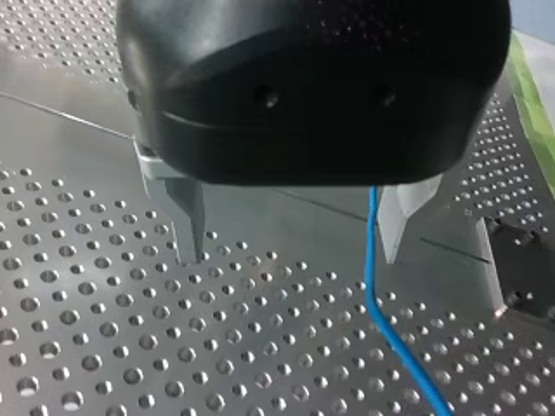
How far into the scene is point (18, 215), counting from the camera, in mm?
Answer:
291mm.
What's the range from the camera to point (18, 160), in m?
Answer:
0.325m.
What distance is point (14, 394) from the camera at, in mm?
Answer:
218mm.
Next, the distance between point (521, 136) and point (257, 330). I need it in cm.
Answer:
43.7cm.
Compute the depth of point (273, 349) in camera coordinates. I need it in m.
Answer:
0.278m.
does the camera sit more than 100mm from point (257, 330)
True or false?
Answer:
True.
